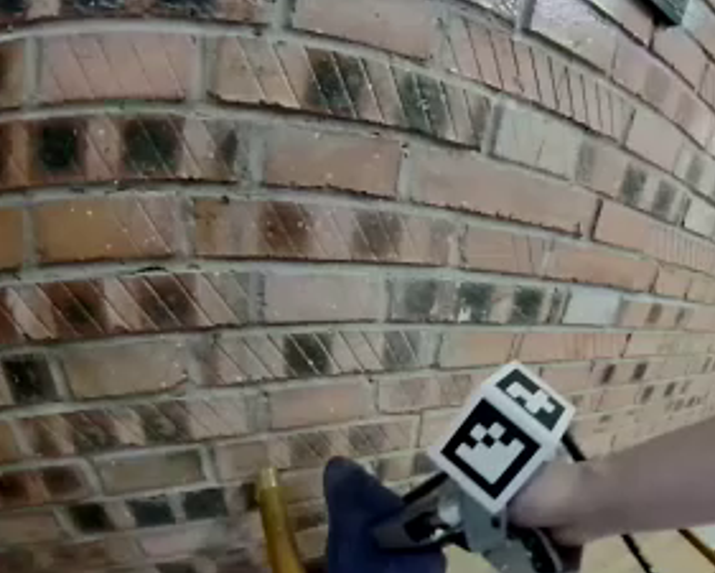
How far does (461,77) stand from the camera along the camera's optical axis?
0.331 metres

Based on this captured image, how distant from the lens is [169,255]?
0.323 m

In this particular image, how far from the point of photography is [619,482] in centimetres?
18.5

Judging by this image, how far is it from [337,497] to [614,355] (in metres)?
0.500

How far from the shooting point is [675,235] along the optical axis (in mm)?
474

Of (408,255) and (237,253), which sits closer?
(237,253)

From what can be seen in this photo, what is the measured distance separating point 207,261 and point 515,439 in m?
0.276

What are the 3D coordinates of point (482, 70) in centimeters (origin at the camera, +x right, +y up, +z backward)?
(9.9, 19.9, -33.2)

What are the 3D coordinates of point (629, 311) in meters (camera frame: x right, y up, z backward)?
(0.415, -0.019, -0.504)

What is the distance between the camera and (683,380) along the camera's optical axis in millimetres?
651

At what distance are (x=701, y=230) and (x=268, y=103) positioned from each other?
25.17 inches

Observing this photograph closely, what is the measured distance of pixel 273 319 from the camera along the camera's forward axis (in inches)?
14.38

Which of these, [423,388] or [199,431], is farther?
[423,388]

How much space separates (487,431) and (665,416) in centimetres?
81.2

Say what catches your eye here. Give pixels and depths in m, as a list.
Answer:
- dark blue cloth [365, 530]: 0.280 m

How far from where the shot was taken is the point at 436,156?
1.157 ft

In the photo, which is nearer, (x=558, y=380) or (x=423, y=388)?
(x=423, y=388)

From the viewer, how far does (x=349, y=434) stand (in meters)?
0.433
